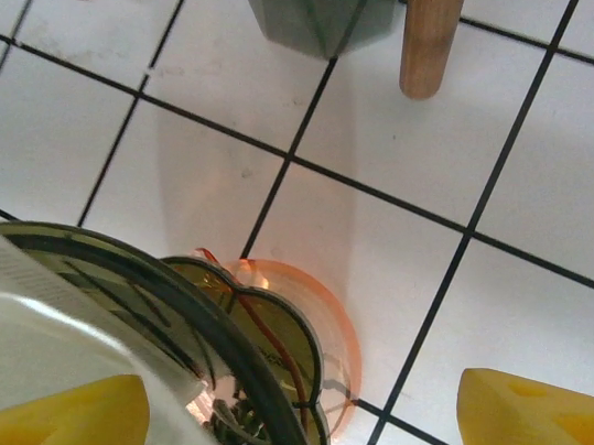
The image puts the spot at x=313, y=357 at a depth of 0.135 m.
From the look of it, the spot at x=552, y=322 is 0.205 m from the camera.
In this image, the depth of the spot at x=399, y=19 is roughly 0.233 m.
The distance between the camera and the spot at x=390, y=56 comes out to 0.232 m.
As the crow flies, the spot at x=155, y=88 to the spot at x=235, y=56 is 0.050 m.
The spot at x=396, y=311 has a depth from the camera of 0.218 m.
The actual distance between the spot at x=313, y=357 and the spot at x=552, y=322 is close to 0.135 m.
The spot at x=155, y=88 lies at roughly 0.254 m from the camera.
